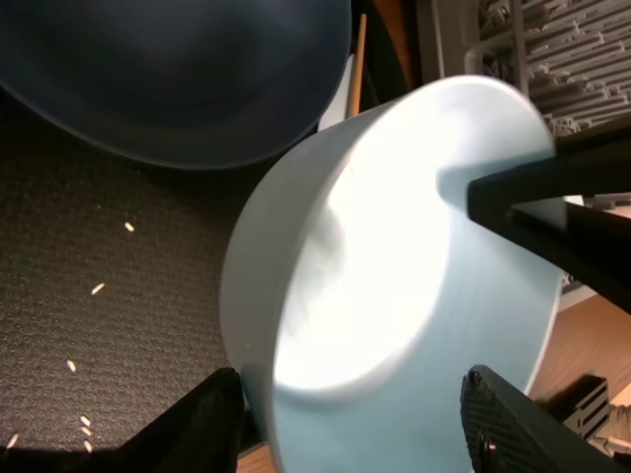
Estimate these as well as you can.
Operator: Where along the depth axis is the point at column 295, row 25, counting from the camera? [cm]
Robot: The point at column 295, row 25 sits about 28.3 centimeters away.
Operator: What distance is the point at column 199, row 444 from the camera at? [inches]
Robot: I'd estimate 2.9 inches.
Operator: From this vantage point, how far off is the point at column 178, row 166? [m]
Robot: Roughly 0.201 meters from the viewpoint.
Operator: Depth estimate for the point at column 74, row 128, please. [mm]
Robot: The depth is 181 millimeters.
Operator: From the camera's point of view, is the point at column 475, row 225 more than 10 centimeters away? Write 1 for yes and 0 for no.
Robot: 1
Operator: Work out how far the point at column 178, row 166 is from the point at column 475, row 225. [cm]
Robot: Just about 13.3 centimeters.
